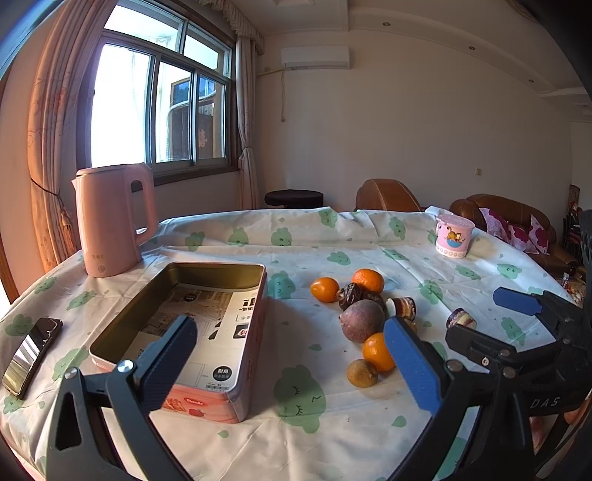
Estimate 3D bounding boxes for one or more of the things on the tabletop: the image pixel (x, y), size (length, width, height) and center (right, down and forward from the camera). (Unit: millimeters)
1. small brown fruit: [361, 373]; [26, 20, 21]; [60, 119, 170] mm

